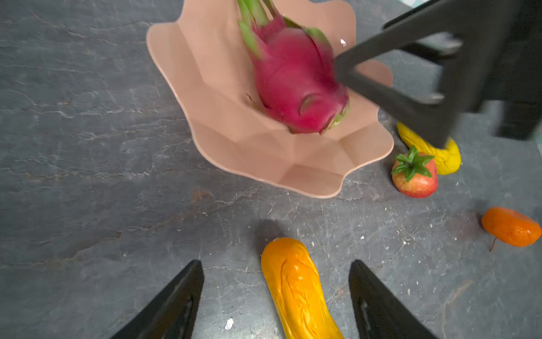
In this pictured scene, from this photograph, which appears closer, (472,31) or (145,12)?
(472,31)

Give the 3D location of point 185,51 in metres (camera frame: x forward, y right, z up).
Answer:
(0.171, -0.080, 0.095)

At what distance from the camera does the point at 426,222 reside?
0.284m

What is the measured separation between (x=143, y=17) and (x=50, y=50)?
9.3 centimetres

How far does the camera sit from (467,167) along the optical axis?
35.7 cm

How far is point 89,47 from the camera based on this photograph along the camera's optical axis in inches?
7.51

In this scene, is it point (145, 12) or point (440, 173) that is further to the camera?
point (440, 173)

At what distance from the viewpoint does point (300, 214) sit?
0.220 meters

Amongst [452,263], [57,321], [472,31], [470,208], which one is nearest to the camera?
[472,31]

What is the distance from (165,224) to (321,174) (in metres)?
0.152

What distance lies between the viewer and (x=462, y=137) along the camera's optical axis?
1.241 ft

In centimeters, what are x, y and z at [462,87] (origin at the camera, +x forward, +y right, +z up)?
(8.6, 8.6, 3.2)

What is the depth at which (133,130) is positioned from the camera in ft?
0.606

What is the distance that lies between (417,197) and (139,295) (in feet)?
1.085

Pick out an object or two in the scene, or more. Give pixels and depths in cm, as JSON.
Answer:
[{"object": "peach-pink fruit bowl", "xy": [211, 88], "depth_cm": 19.7}, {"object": "orange-yellow oblong fruit", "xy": [299, 287], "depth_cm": 15.9}, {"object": "magenta dragon fruit", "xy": [295, 85], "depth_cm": 17.0}]

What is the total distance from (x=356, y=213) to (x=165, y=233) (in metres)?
0.219

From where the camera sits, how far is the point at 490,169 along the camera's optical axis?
38.2 cm

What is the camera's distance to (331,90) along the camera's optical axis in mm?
173
